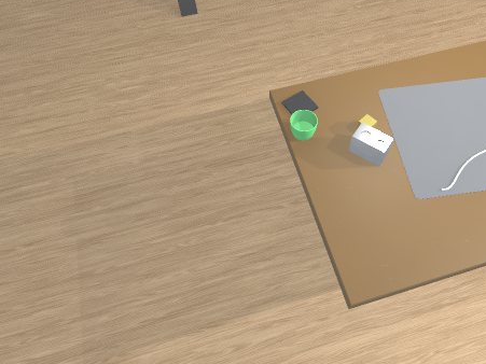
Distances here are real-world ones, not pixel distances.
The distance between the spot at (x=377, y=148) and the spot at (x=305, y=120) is 180 mm.
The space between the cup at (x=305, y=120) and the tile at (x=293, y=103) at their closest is 9 mm.
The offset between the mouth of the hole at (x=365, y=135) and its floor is 3 mm.
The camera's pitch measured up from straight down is 29°.
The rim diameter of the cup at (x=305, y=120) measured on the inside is 57 mm.
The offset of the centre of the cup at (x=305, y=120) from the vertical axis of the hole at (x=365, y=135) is 135 mm.
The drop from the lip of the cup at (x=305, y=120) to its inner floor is 36 mm.
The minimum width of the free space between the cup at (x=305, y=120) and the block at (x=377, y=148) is 80 mm.
